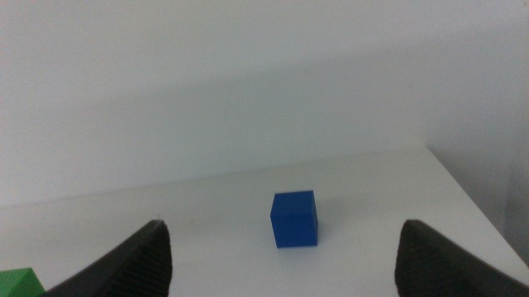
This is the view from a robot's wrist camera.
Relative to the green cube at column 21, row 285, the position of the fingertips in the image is higher.
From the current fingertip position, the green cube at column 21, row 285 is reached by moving 21.9 centimetres to the left, 15.3 centimetres down and 16.2 centimetres forward.
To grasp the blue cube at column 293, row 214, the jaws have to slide right.
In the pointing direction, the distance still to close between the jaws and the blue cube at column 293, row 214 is 27.6 centimetres.
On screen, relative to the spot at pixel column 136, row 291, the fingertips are higher.
